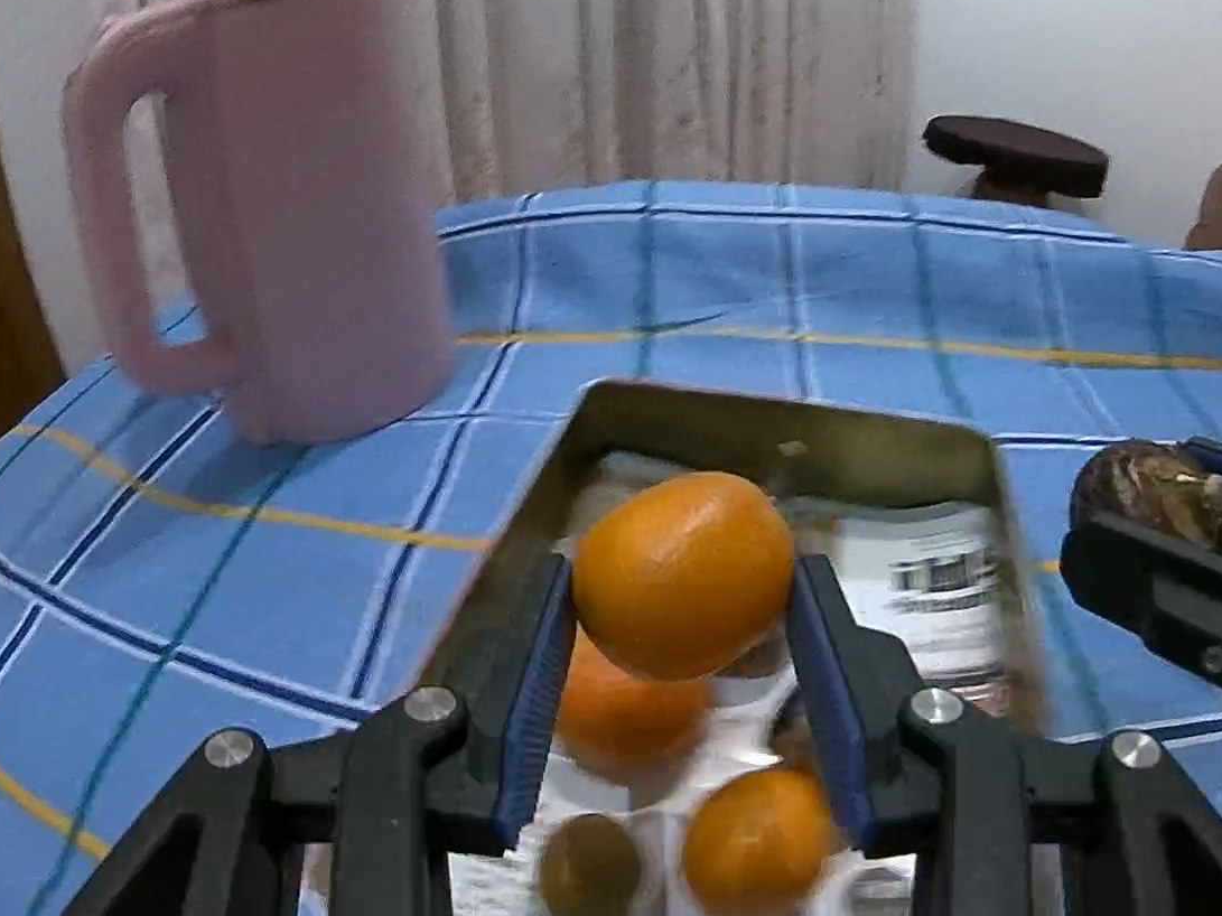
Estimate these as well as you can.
- From the camera's view, which of the two is not the rightmost: the orange at x=683, y=573 or the dark stool at x=1026, y=164?
- the orange
- After the wrist spins the camera half a turn around its viewing axis, where would the dark stool at x=1026, y=164 be relative to the orange at x=683, y=573: left or right?
- left
- Suppose the dark stool at x=1026, y=164 and the orange at x=683, y=573 were aligned directly in front of the lens, one behind the other. Which would hide the other, the orange at x=683, y=573 or the dark stool at x=1026, y=164?
- the orange
